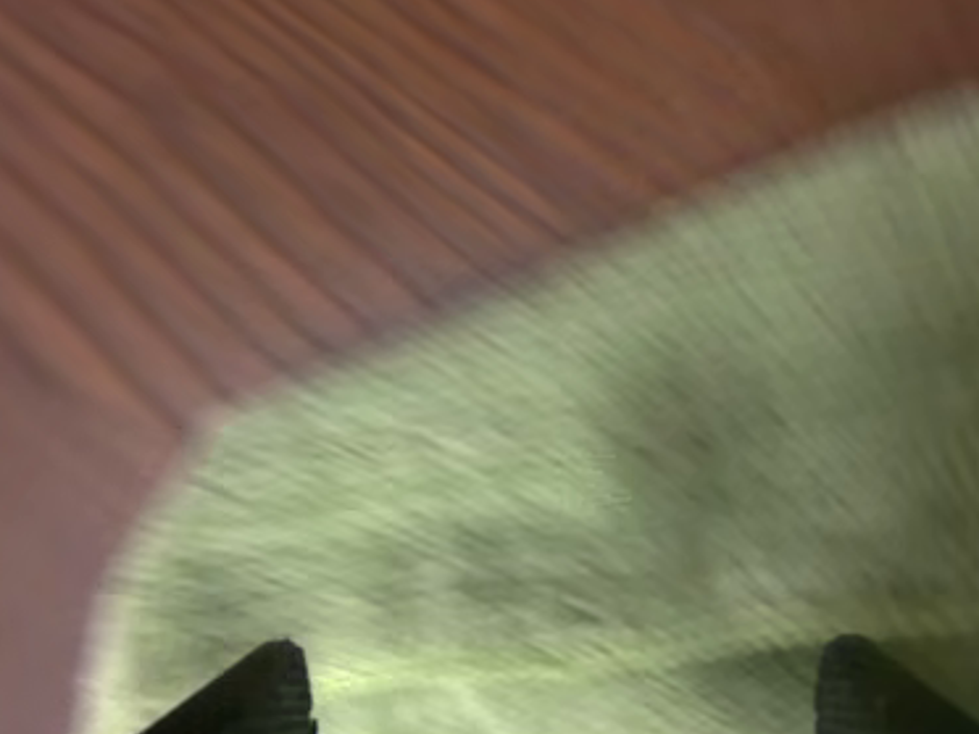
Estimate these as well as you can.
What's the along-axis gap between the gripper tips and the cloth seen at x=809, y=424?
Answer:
1.8 inches.
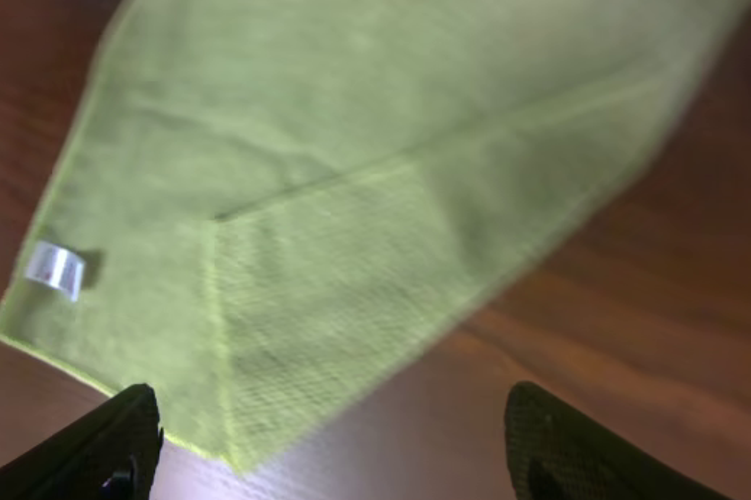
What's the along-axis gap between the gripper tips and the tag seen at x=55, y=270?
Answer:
6.2 inches.
